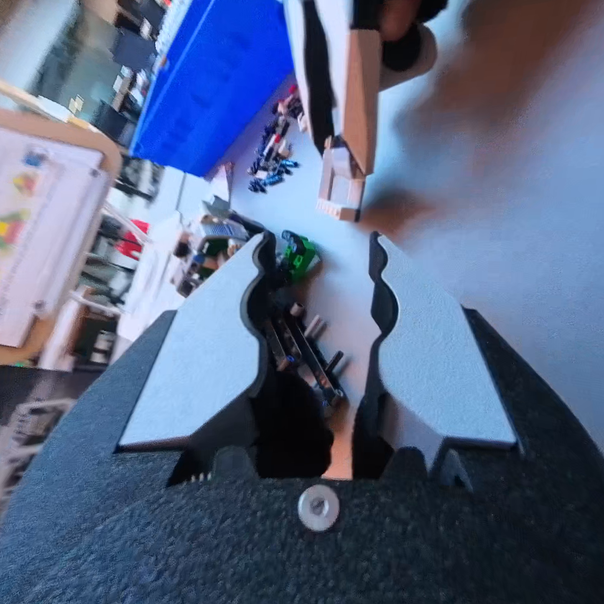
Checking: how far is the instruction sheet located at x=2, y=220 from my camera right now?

46.5 cm

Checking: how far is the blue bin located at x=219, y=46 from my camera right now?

34.3 cm

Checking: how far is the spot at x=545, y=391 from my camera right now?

7.0 cm

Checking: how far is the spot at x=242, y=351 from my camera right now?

8.3 cm

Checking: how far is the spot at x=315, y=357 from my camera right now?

21.0 cm

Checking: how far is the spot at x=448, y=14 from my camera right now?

20.0 cm

